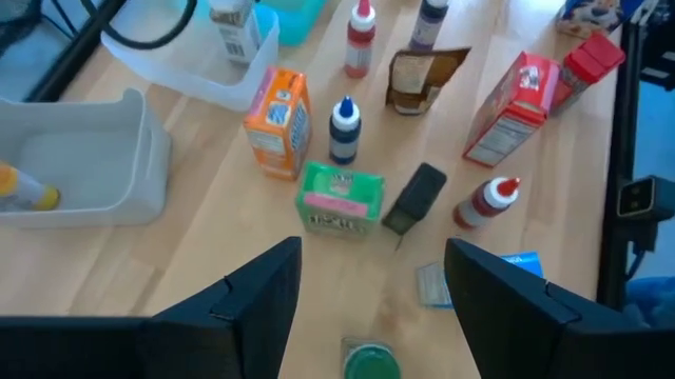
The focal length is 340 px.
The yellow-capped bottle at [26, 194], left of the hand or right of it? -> left
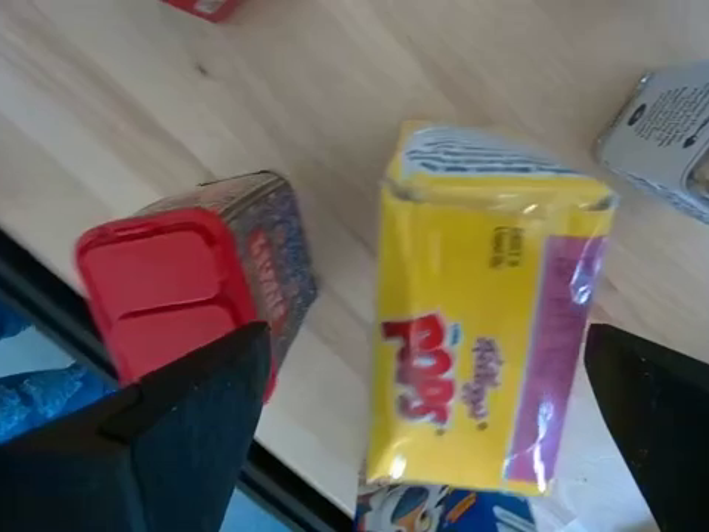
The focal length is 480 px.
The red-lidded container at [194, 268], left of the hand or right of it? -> left
